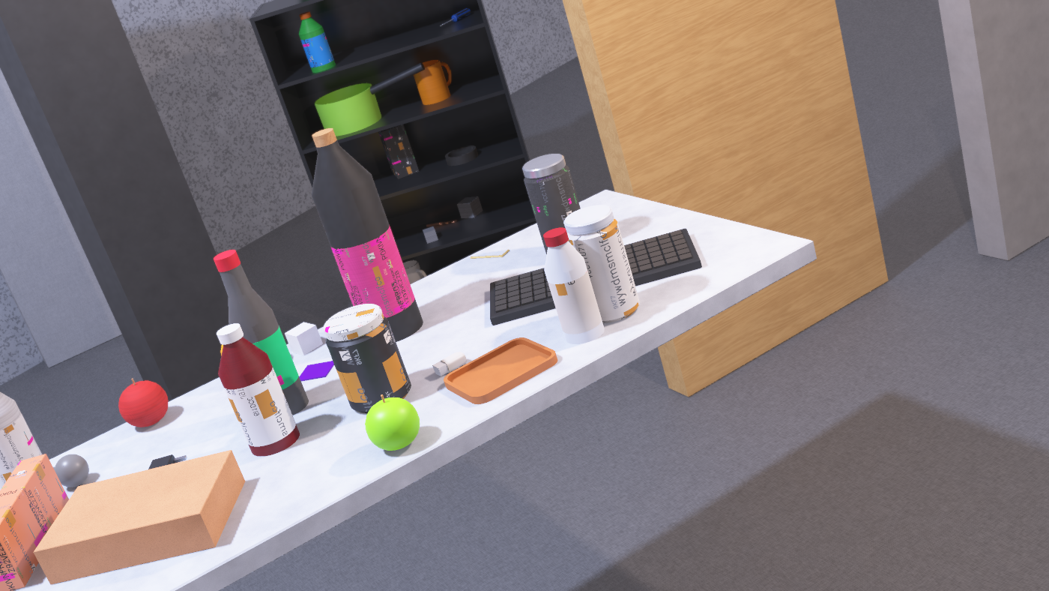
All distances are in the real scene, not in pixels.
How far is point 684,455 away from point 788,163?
714 millimetres

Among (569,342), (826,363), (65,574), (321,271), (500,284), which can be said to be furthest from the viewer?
(321,271)

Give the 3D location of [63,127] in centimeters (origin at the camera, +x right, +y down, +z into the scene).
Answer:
(-107.9, -39.2, 293.2)

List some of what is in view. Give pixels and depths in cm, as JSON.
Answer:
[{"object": "plug", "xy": [449, 364], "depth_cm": 164.3}]

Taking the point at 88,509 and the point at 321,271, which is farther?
the point at 321,271

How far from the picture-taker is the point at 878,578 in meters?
2.09

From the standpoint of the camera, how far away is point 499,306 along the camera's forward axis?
1.76 metres

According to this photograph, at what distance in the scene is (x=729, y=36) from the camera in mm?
2664

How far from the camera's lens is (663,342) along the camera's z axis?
1.61 m

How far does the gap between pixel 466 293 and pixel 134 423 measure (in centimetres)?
51.0

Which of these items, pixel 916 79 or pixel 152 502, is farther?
pixel 916 79

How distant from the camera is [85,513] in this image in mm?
1471

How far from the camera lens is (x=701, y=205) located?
8.926 feet

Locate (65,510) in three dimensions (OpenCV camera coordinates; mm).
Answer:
(-547, 256, 1493)

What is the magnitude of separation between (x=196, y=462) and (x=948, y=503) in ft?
4.44

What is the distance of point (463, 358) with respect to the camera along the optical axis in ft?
5.42

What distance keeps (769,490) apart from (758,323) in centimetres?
56.3

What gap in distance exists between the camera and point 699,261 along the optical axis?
1.72 m
